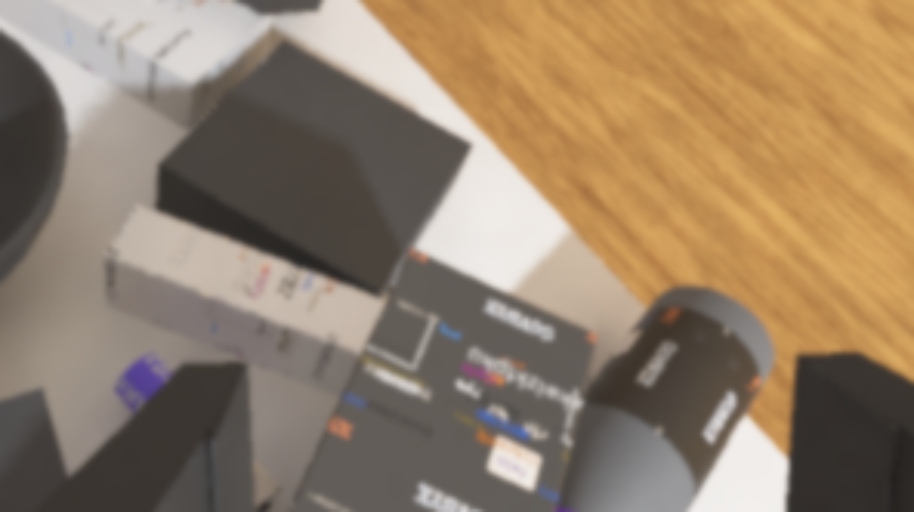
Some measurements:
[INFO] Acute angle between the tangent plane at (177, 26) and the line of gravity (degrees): 90°
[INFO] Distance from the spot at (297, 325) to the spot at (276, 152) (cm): 8 cm
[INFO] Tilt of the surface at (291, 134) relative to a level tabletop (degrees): 0°
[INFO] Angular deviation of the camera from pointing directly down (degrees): 39°
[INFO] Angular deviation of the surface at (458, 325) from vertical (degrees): 90°
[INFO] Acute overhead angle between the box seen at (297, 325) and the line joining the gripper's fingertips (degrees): 17°
